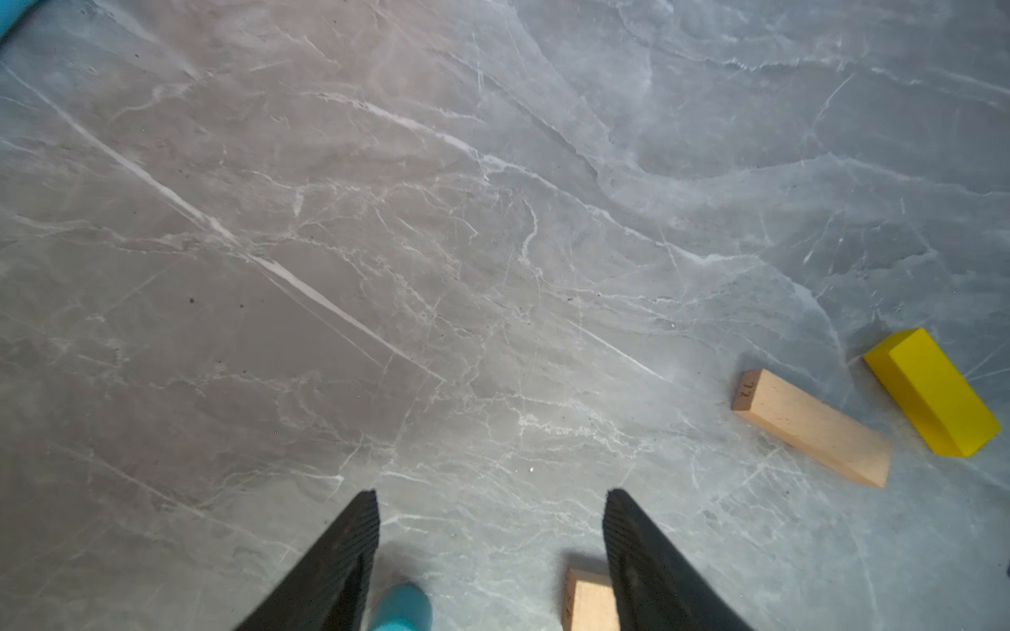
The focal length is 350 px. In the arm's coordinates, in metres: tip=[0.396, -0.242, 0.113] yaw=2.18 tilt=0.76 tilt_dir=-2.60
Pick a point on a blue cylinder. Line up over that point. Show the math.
Blue cylinder: pixel (408, 599)
Spot straight below the gripper: (477, 470)
Offset right in the picture ≈ -0.031 m
Offset up in the picture ≈ -0.050 m
Picture right, in the arm's axes = (cos(yaw), sin(yaw)) = (cos(2.18), sin(2.18)) = (-0.572, 0.820)
Picture up, in the arm's axes = (-sin(yaw), cos(yaw)) = (-0.820, -0.572)
Move = offset right × picture right + offset up × picture up = -0.031 × (-0.572, 0.820) + (-0.050) × (-0.820, -0.572) = (0.059, 0.003) m
Target = tip + move = (0.396, -0.242) + (0.059, 0.003) = (0.455, -0.239) m
Length of the move = √(0.059² + 0.003²) = 0.059 m
Already lined up (within 0.02 m)? 0.059 ≥ 0.02, so no
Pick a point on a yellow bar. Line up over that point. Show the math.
Yellow bar: pixel (902, 375)
Spot straight below the gripper: (477, 470)
Offset right in the picture ≈ 0.238 m
Offset up in the picture ≈ 0.045 m
Picture right, in the arm's axes = (cos(yaw), sin(yaw)) = (cos(2.18), sin(2.18)) = (-0.572, 0.820)
Picture up, in the arm's axes = (-sin(yaw), cos(yaw)) = (-0.820, -0.572)
Move = offset right × picture right + offset up × picture up = 0.238 × (-0.572, 0.820) + 0.045 × (-0.820, -0.572) = (-0.173, 0.169) m
Target = tip + move = (0.396, -0.242) + (-0.173, 0.169) = (0.223, -0.073) m
Length of the move = √((-0.173)² + 0.169²) = 0.242 m
Already lined up (within 0.02 m)? 0.242 ≥ 0.02, so no
